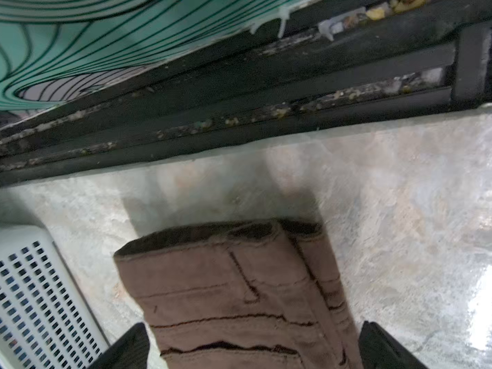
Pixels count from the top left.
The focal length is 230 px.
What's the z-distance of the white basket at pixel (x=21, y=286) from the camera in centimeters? 28.4 cm
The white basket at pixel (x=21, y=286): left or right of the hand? left
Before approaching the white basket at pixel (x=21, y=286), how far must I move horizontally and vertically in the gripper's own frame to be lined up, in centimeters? left 28.2 cm / down 12.5 cm
